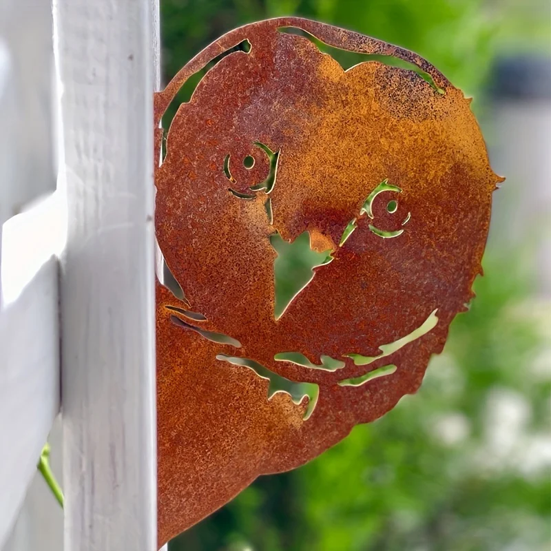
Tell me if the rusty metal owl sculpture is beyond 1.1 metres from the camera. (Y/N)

N

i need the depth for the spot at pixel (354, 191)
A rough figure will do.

0.45 metres

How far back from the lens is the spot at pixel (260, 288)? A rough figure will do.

0.44 metres

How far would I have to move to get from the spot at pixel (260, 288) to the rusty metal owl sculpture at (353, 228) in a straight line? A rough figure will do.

0.05 metres

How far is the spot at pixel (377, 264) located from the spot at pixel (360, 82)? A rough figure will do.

0.09 metres

